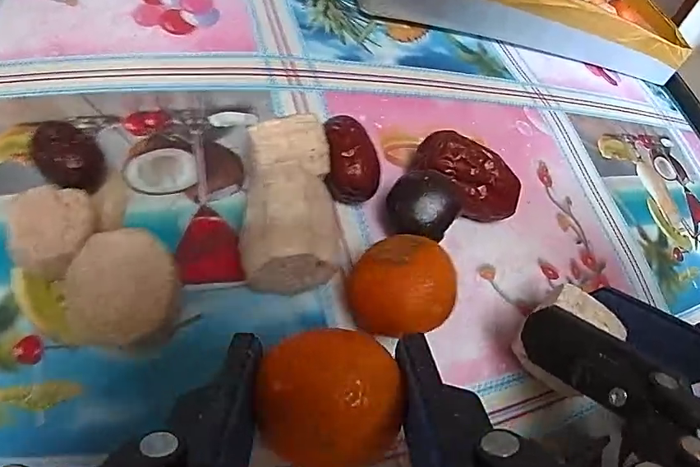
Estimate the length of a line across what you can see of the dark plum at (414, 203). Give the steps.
Actual size ≈ 2.6 cm
Edge pixels: (385, 198), (460, 211)
Size in pixels = √((460 - 385)² + (211 - 198)²) = 76 px
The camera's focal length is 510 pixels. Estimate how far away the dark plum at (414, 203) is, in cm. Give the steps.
Distance = focal length × actual size / size in pixels = 510 × 2.6 / 76 = 17.4 cm
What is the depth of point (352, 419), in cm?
10.0
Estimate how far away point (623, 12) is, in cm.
35.9
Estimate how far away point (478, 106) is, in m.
0.24
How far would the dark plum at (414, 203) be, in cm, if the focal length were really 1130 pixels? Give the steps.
Distance = focal length × actual size / size in pixels = 1130 × 2.6 / 76 = 38.7 cm
